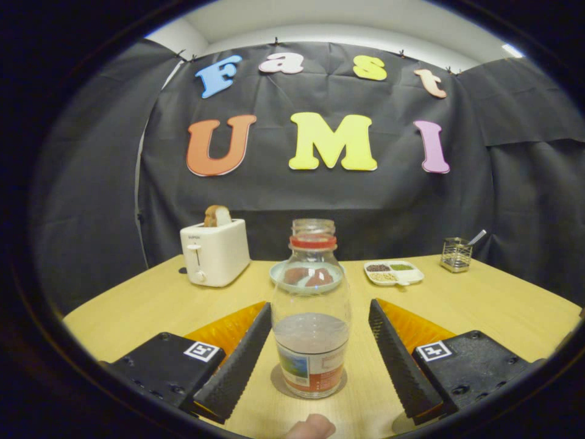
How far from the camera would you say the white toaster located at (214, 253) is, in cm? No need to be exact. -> 43 centimetres
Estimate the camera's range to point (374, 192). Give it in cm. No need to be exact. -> 70 centimetres
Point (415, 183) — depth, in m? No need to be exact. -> 0.69 metres
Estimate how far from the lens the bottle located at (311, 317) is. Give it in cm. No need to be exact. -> 11 centimetres
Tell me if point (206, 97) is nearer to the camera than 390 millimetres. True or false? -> False
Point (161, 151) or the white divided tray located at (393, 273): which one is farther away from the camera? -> Point (161, 151)
